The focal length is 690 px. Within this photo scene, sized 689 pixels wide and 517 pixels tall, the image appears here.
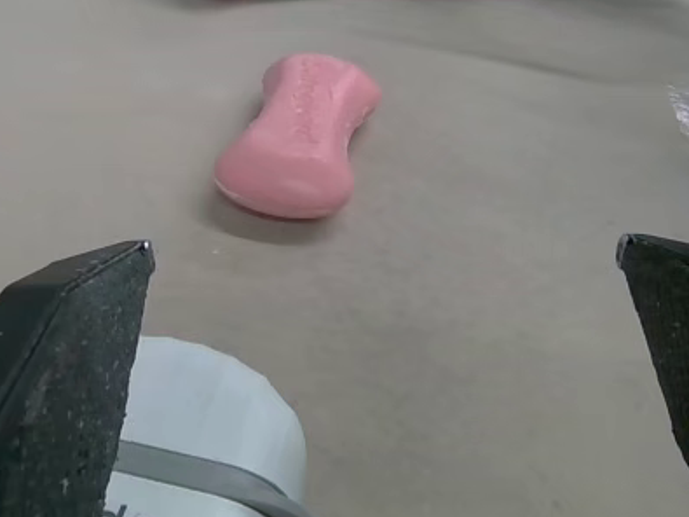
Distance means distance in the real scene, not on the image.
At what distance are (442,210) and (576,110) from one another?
10.7cm

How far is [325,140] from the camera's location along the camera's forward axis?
0.781ft

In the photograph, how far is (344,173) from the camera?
23.5 cm

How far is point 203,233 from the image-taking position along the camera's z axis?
233mm

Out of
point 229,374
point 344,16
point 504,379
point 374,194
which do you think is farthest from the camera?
point 344,16

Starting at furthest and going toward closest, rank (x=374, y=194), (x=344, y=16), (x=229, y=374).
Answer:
1. (x=344, y=16)
2. (x=374, y=194)
3. (x=229, y=374)

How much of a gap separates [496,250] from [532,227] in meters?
0.022

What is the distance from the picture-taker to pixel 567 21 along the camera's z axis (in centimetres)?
37.9

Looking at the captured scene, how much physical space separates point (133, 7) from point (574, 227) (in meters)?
0.239

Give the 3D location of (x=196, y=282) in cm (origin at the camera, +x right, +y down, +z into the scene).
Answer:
(-4.7, 0.7, 21.8)

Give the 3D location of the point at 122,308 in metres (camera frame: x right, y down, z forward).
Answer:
(-0.029, 0.007, 0.092)

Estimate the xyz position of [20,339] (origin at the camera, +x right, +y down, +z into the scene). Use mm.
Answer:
(-32, 8, 67)

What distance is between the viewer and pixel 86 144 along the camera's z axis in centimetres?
25.8

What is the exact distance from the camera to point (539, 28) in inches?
14.52

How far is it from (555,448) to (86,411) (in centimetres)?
14.5

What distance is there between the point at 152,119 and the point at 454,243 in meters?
0.130

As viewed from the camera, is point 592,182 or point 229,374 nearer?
point 229,374

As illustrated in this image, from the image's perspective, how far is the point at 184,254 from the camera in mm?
226

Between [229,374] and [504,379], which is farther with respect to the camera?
[504,379]

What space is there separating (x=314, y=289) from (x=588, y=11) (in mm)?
277

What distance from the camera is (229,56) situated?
314 millimetres

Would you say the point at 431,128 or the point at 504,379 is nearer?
the point at 504,379

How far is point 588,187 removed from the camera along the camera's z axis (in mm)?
273
